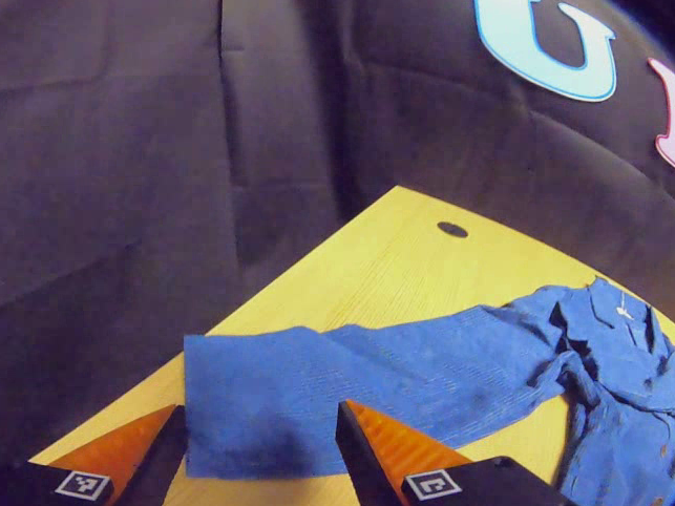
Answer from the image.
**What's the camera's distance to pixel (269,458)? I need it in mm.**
Approximately 165 mm.

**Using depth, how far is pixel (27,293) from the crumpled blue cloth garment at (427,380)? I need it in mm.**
It comes to 556 mm.

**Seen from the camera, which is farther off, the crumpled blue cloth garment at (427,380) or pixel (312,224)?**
Pixel (312,224), by depth.

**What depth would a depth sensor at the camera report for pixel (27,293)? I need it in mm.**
Its depth is about 348 mm.

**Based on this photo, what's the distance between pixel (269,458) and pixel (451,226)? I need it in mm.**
Just about 488 mm.

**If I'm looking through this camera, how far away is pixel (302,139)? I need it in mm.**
Roughly 673 mm from the viewpoint.

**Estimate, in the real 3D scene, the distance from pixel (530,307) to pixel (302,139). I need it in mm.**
approx 554 mm

